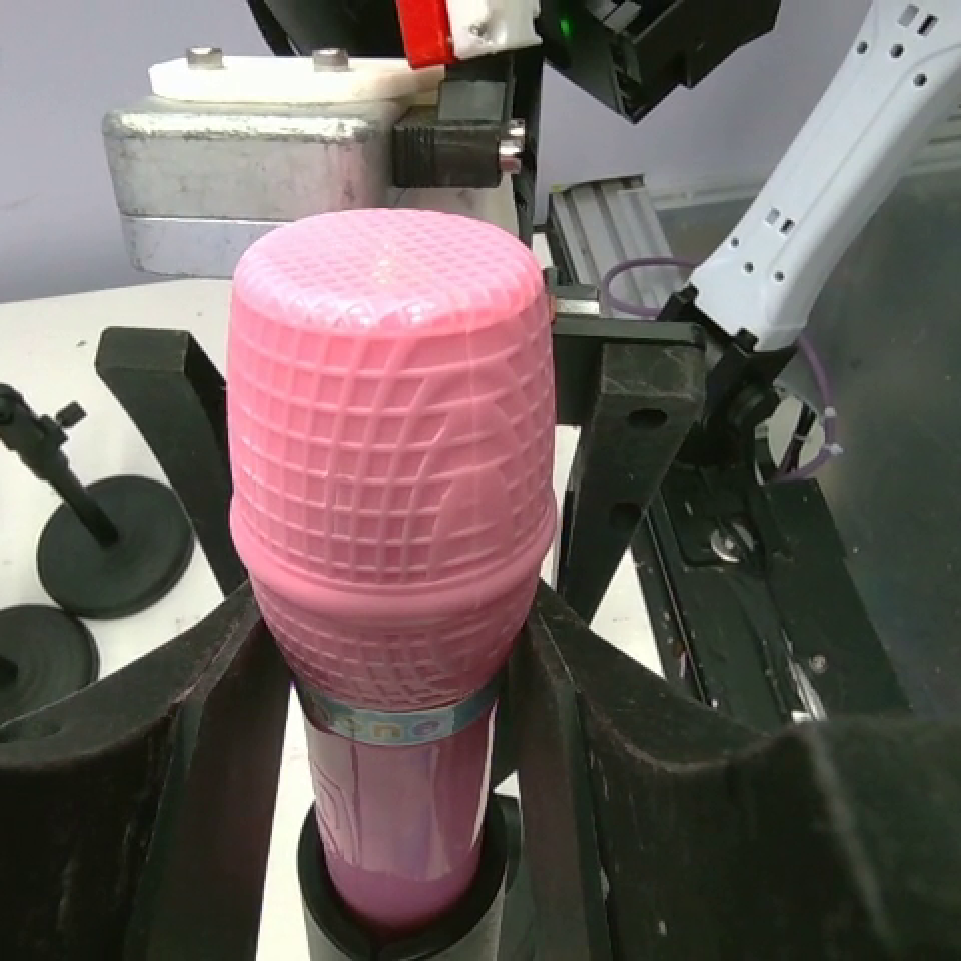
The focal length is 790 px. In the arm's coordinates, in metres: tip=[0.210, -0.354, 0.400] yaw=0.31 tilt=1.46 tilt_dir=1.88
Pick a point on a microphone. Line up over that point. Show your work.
Microphone: pixel (389, 461)
Spot straight below the gripper: (404, 588)
Offset right in the picture ≈ 0.006 m
Offset up in the picture ≈ -0.015 m (measured in the arm's xy plane; from this camera angle, the point appears above the landing spot)
Picture right, in the arm's axes = (cos(yaw), sin(yaw)) = (cos(0.31), sin(0.31)) = (0.952, 0.305)
Picture up, in the arm's axes = (-sin(yaw), cos(yaw)) = (-0.305, 0.952)
Move = offset right × picture right + offset up × picture up = 0.006 × (0.952, 0.305) + (-0.015) × (-0.305, 0.952) = (0.010, -0.012) m
Goal = tip + move = (0.210, -0.354) + (0.010, -0.012) = (0.220, -0.366) m
Length of the move = √(0.010² + (-0.012)²) = 0.016 m
Lined up to begin with (within 0.02 m)? 0.016 < 0.02, so yes
